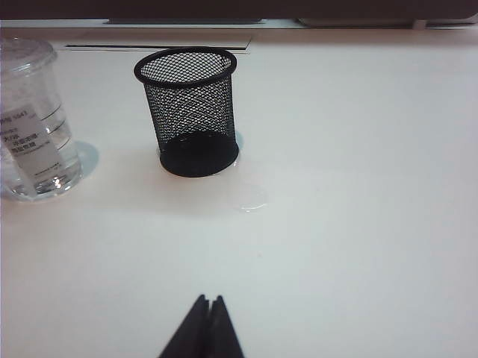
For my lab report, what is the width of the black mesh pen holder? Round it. About 3 inches.
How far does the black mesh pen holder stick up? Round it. About 4 inches.
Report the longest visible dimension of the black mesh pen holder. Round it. About 5 inches.
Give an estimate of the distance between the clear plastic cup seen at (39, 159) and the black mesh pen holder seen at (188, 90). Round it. About 6 inches.
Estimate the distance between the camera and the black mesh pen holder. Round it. About 11 inches.
